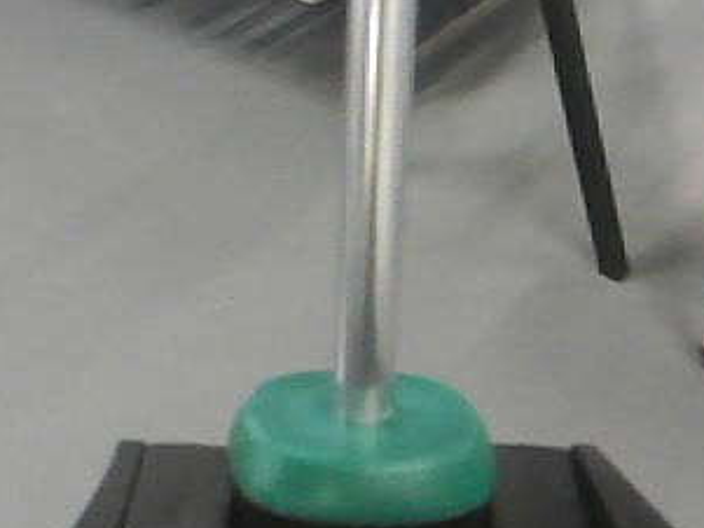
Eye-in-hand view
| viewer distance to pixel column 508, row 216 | 200.4 cm |
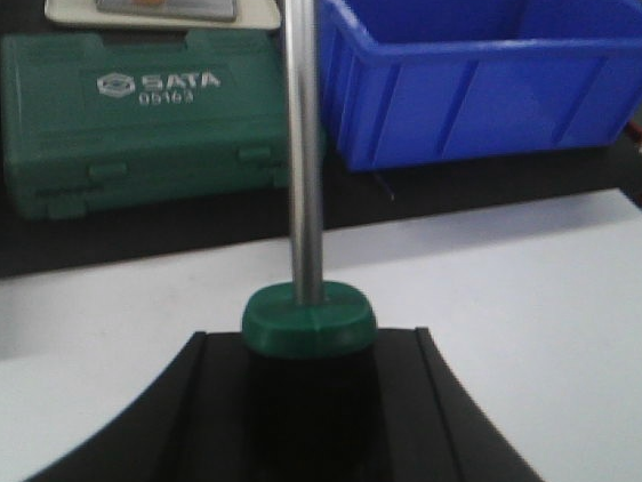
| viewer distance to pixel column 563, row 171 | 82.1 cm |
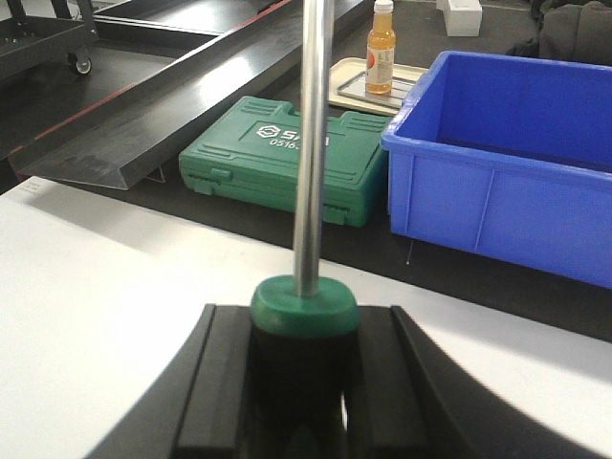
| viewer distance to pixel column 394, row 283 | 70.4 cm |
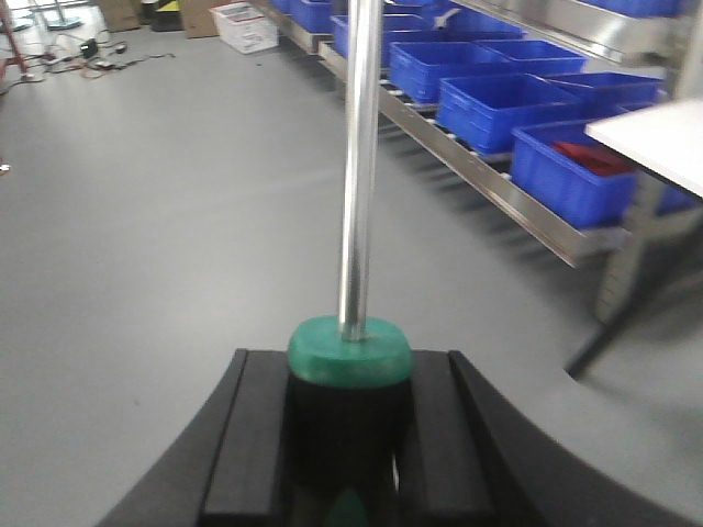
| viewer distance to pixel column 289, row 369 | 10.6 cm |
